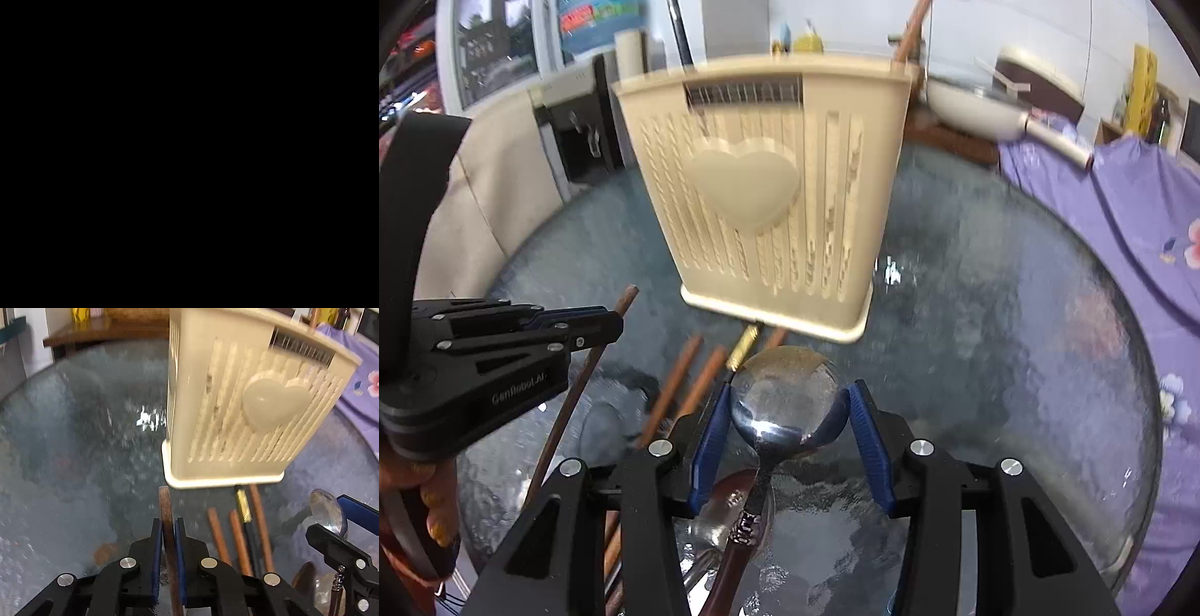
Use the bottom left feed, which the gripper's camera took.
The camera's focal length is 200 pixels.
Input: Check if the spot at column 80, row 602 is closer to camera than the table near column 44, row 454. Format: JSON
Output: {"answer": true}
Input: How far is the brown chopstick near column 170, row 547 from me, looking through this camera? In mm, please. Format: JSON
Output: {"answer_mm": 116}
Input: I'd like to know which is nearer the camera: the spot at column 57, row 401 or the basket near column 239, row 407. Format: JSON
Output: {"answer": "basket near column 239, row 407"}
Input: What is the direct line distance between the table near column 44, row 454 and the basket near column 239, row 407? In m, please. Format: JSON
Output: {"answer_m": 0.211}
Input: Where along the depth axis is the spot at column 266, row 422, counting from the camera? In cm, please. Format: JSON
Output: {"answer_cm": 14.0}
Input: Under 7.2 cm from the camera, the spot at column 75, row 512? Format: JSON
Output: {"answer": false}
